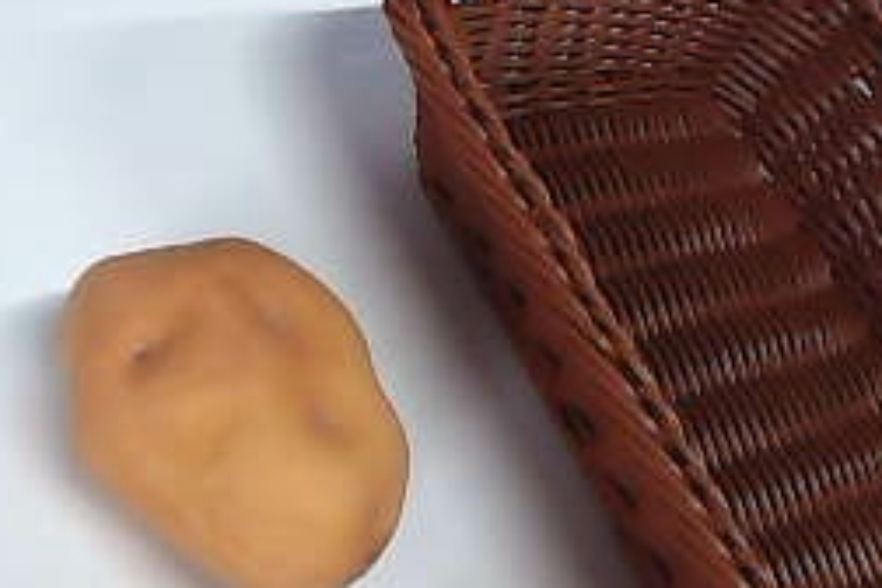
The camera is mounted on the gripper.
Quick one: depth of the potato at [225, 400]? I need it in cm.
I'd estimate 33.1 cm.
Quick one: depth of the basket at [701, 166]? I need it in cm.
I'd estimate 51.2 cm.
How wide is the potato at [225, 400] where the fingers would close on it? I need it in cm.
Around 8.9 cm across.
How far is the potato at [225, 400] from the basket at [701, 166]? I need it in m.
Estimated: 0.235 m.
